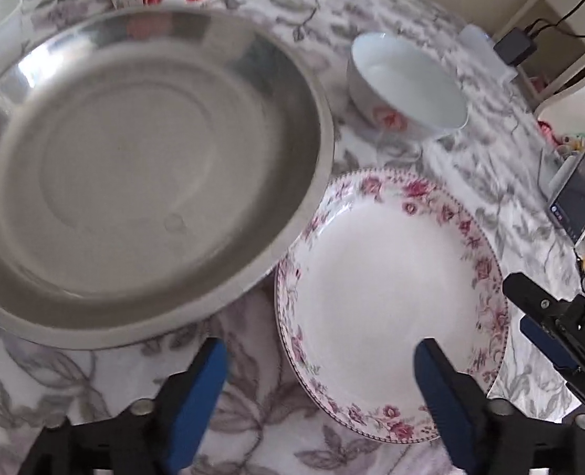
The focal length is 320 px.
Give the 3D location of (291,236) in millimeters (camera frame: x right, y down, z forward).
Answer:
(0, 0, 135)

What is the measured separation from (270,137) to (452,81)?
0.619 ft

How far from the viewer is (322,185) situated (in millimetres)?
150

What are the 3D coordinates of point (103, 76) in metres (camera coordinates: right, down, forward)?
(-0.135, -0.115, 0.179)

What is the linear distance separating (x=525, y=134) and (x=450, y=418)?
45.9 centimetres

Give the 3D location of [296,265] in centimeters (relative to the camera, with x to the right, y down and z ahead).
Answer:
(0.3, 1.6, 18.4)

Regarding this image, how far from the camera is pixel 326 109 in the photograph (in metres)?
0.171

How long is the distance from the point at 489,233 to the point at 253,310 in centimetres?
22.2

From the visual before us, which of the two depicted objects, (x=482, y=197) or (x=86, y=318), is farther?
(x=482, y=197)

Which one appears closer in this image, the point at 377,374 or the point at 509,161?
the point at 377,374

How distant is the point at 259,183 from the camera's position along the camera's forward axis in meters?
0.178

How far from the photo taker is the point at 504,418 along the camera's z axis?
5.8 cm

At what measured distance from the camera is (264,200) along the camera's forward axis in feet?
0.557

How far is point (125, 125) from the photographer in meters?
0.172

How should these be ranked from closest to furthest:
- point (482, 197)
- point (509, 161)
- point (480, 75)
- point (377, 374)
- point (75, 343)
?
point (75, 343)
point (377, 374)
point (482, 197)
point (509, 161)
point (480, 75)

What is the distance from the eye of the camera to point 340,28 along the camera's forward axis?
11.72 inches

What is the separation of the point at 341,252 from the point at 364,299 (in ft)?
0.111

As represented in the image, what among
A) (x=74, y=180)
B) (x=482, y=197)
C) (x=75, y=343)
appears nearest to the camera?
(x=75, y=343)

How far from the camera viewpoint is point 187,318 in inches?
4.40

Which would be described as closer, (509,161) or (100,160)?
(100,160)

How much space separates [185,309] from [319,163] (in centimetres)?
9.2

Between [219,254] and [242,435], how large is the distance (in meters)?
0.100

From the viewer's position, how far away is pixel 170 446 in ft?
0.204
